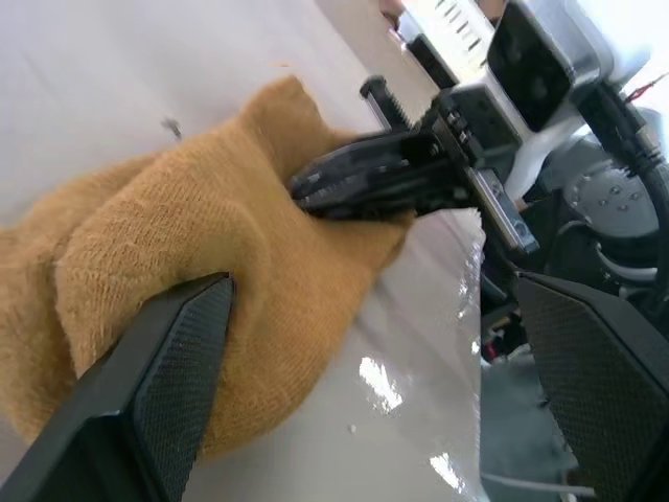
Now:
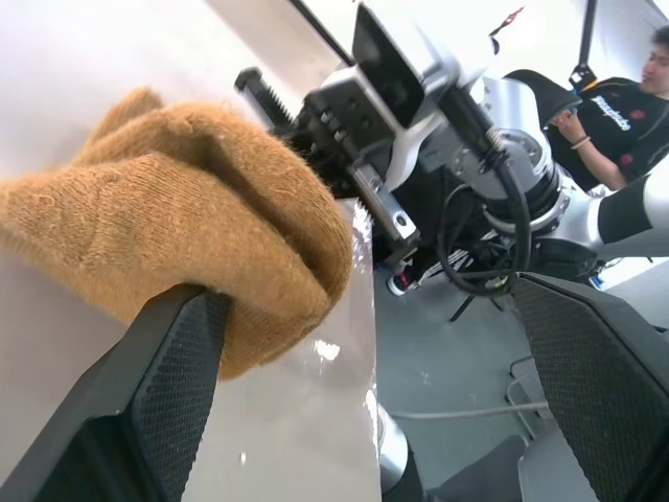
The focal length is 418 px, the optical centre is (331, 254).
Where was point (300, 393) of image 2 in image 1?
[402, 393]
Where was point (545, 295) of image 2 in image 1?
on the gripper
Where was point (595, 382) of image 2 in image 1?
on the gripper
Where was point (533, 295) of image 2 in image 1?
on the gripper
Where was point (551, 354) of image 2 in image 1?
on the gripper
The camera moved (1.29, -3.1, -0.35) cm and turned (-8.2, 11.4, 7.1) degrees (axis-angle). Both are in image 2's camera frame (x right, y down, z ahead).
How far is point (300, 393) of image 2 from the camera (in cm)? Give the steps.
Match in image 1: (402, 393)
Lens distortion: small
Corrected for the turn = (402, 393) rotated by (8.2, -11.4, -7.1) degrees = (329, 323)
Parallax in y = 323 − 393 = -70 px
Pixels from centre = 323 − 254 = 69 px
Depth = (focal length × move down − pixels from centre × move ahead) ÷ parallax = (418 × (-3.1) − 69 × (-0.35)) ÷ (-70) = (-1295.8 − (-24.15)) ÷ (-70) = -1271.65 ÷ (-70) = 18.2 cm
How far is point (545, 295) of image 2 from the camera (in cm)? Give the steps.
Match in image 1: it moves with the camera, so can't triangulate
Estimated depth ≈ 9.0 cm
